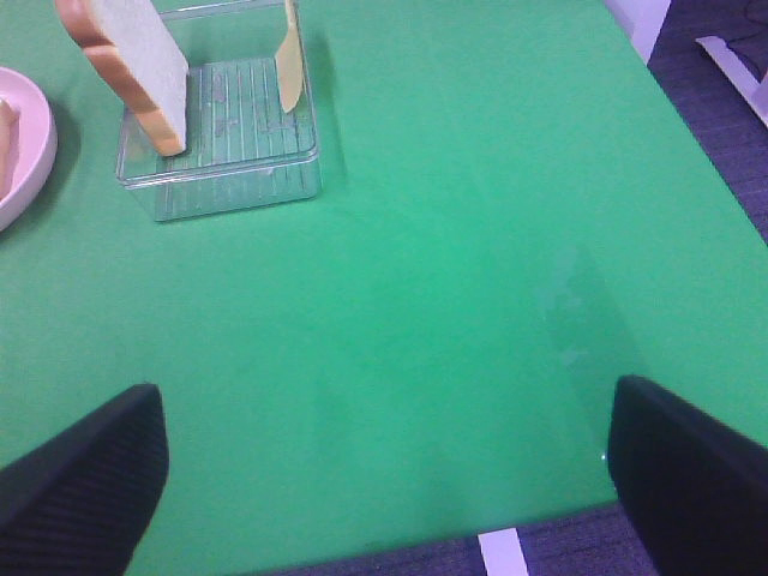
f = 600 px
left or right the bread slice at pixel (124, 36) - left
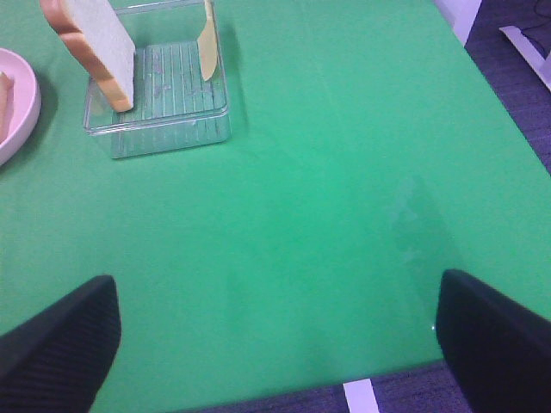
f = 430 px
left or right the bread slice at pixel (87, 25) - left
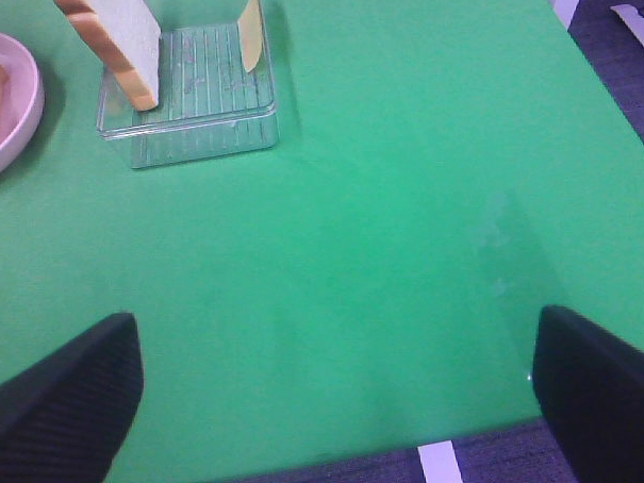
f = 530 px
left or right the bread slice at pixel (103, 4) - left
